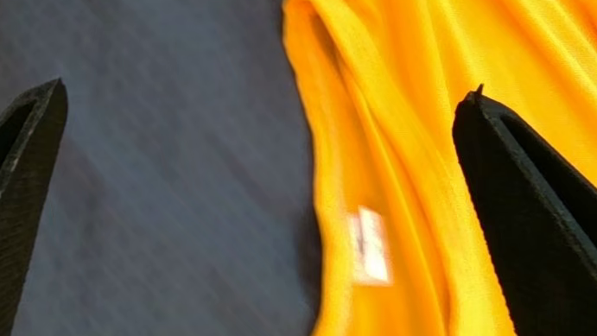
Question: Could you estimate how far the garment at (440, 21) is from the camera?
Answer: 223 mm

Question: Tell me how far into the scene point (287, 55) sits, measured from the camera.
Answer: 226 mm

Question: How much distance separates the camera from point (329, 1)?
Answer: 212 mm

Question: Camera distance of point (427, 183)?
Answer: 211 mm

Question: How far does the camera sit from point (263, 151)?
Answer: 220 mm

